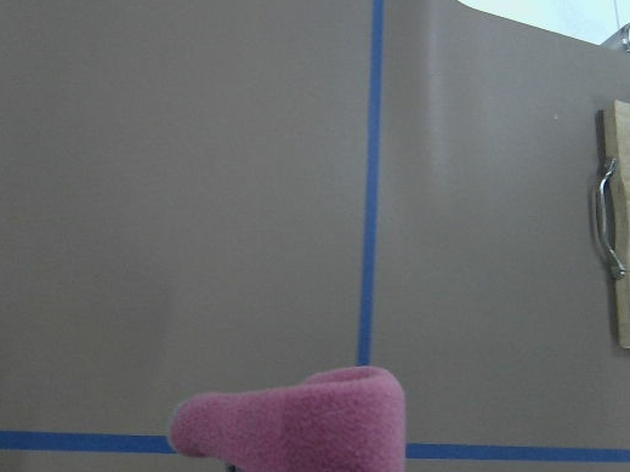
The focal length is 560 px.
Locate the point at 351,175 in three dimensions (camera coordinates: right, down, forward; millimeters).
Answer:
(28, -47, 438)

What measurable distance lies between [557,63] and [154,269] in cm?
43.5

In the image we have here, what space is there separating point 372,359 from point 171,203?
17.8cm

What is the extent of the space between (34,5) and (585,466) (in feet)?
1.746

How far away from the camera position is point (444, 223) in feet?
1.497

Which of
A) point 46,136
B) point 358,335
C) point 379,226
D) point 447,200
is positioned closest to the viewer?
point 46,136

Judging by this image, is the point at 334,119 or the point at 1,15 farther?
the point at 334,119

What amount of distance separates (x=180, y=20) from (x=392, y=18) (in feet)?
0.609

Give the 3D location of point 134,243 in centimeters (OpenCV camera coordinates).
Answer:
(-11.6, 0.5, 36.9)

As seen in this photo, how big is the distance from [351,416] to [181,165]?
0.272 meters

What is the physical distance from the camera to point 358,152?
0.446 meters

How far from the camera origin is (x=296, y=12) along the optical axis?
0.459 m

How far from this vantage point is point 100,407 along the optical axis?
1.109 ft

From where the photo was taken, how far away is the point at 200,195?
392 mm

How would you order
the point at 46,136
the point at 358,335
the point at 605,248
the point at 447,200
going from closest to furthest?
the point at 46,136
the point at 358,335
the point at 447,200
the point at 605,248

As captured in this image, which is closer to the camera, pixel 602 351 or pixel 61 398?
pixel 61 398

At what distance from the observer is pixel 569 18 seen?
2.427 feet

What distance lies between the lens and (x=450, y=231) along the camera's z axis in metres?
0.456

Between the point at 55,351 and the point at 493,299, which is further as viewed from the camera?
the point at 493,299

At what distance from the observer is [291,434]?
164 millimetres

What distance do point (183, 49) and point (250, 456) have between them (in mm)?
328

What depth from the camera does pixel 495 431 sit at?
0.424m

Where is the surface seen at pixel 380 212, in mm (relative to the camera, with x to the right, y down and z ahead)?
(51, -18, 439)
